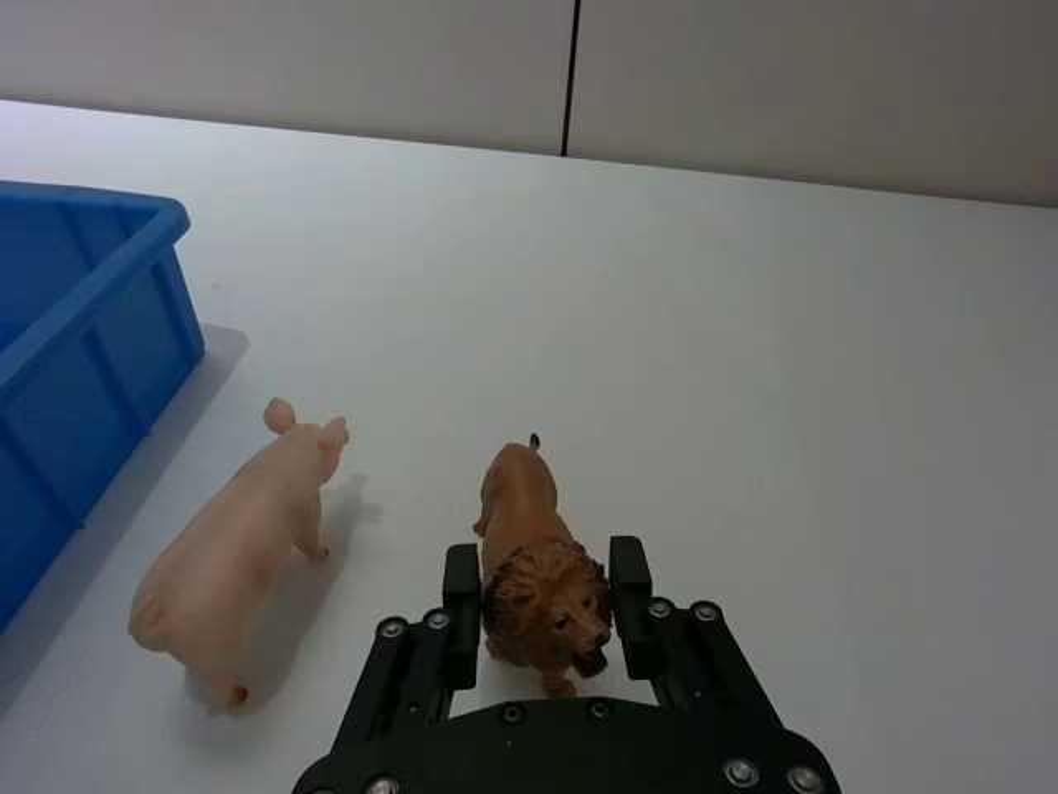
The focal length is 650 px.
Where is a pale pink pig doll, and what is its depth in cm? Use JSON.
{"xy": [200, 594], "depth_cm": 16.9}
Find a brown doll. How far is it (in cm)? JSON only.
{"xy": [546, 611], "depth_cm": 15.2}
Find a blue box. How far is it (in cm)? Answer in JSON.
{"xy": [101, 334], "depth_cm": 22.6}
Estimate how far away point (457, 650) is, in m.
0.140
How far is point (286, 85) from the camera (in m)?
0.488
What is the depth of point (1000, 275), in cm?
38.6
